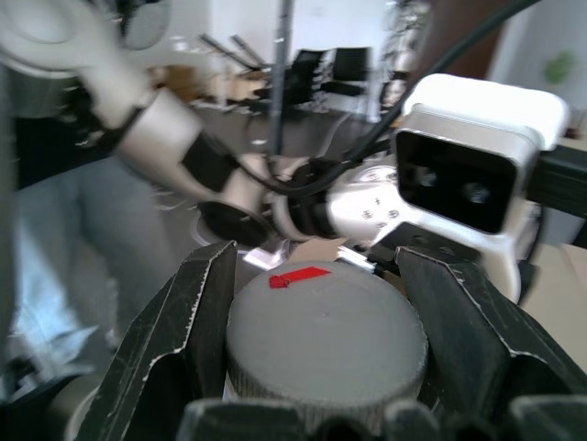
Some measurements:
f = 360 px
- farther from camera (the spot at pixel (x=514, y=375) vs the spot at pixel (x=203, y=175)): the spot at pixel (x=203, y=175)
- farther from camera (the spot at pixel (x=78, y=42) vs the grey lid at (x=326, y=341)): the spot at pixel (x=78, y=42)
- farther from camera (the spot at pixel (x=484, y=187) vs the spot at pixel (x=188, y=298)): the spot at pixel (x=484, y=187)
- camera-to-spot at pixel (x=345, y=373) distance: 71 millimetres
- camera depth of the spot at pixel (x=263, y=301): 88 millimetres
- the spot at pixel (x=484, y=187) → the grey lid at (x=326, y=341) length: 74 millimetres
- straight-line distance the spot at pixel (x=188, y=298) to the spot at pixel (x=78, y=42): 230 millimetres
